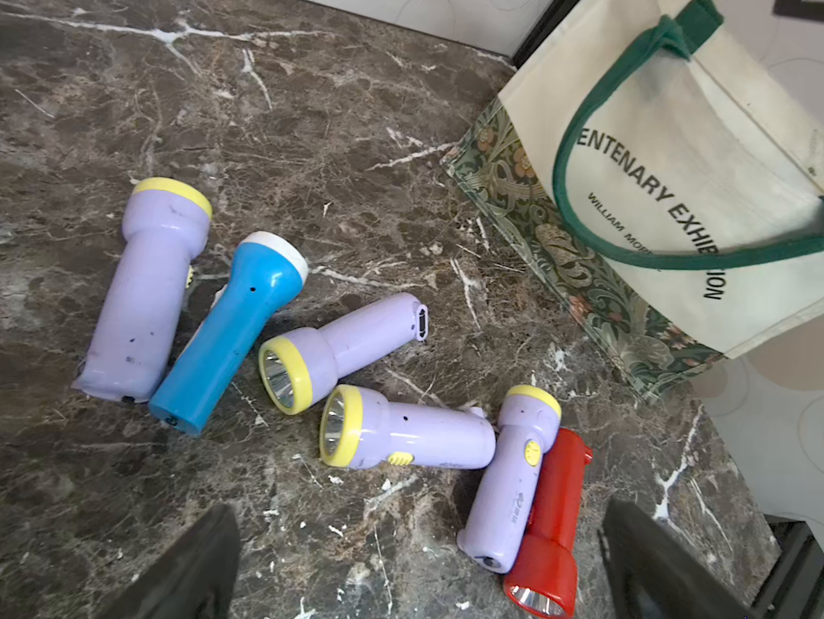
How far should the fingers shift up or down, in the wrist frame, to be in line with the cream tote bag seen at (x=733, y=176) in mm? Answer in JSON. Use signs: + is down.

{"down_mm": -24}

How far does the cream tote bag seen at (x=733, y=176) sit to either side of the jaws in mm? Answer in JSON. Count right as positive.

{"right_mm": 213}

How far from the camera would you say the cream tote bag seen at (x=733, y=176) is in mm? Answer in JSON.

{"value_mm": 284}

Compute the distance along the gripper's forward axis from the finger tips to the blue flashlight seen at (x=231, y=329). I need it in mm. Answer in JSON.

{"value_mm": 144}

